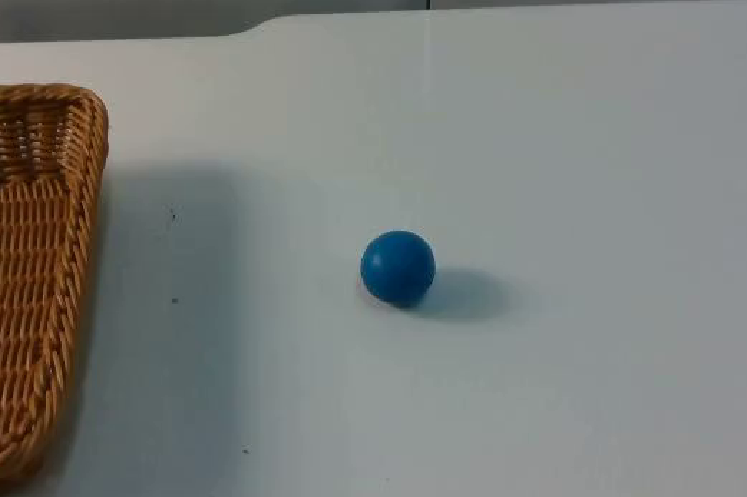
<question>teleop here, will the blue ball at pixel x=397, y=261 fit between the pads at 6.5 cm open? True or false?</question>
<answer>True</answer>
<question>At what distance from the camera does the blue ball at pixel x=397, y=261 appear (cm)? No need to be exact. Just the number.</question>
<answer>51</answer>
